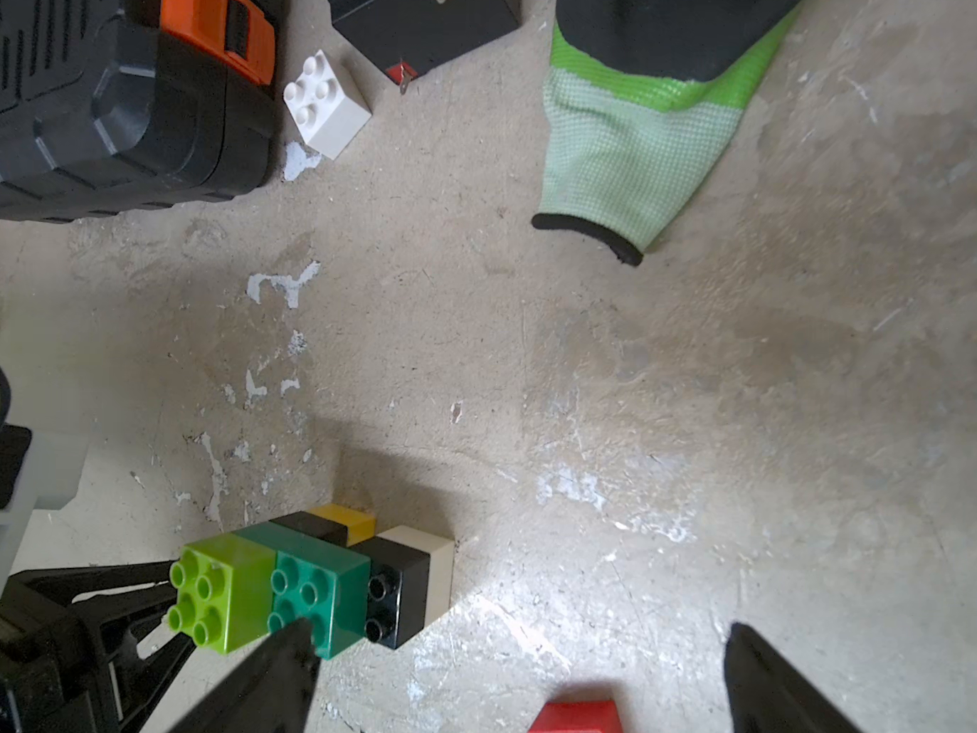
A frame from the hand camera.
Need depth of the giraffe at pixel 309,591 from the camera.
178 mm.
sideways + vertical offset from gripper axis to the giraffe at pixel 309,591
75 mm to the left, 57 mm down.
